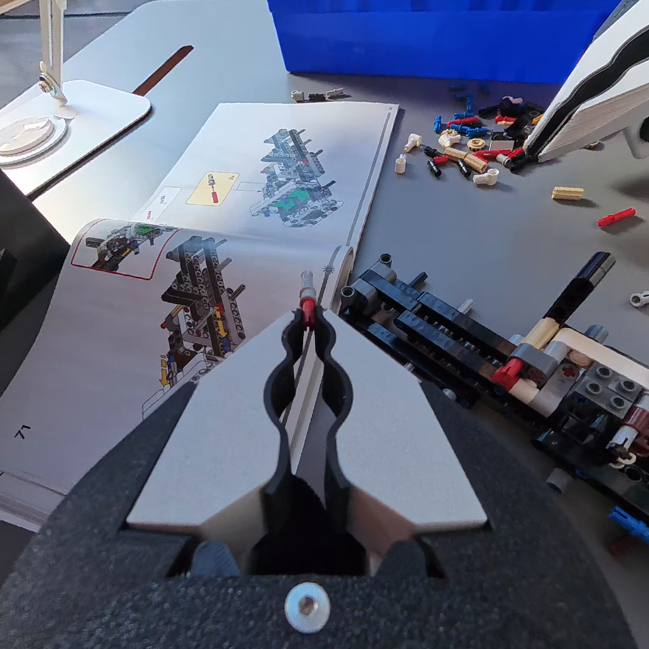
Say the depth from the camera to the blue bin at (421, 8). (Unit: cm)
32.6 cm
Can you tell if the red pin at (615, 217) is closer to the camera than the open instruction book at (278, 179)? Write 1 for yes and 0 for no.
1
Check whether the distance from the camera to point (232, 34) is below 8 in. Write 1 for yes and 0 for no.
0
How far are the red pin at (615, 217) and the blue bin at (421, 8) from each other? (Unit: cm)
23.4 cm
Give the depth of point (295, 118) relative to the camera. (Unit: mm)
351 mm
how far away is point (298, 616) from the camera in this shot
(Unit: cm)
4.7 cm
